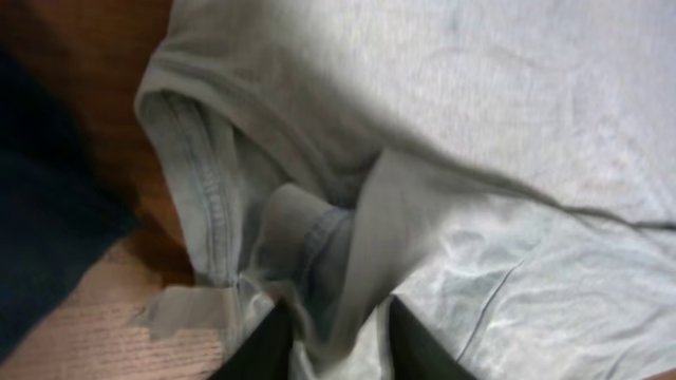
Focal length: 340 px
Q: Q: lateral offset of the dark blue garment at column 64, row 220 from the end effector's fingertips. (in inches)
A: 3.6 left
Q: To line the tool tip up with the dark blue garment at column 64, row 220, do you move up or down in the image?
A: up
Q: How far is it, along the gripper's heading, from the fingertips to the dark blue garment at column 64, row 220? (in inches) Leave out the unit.
A: 1.0
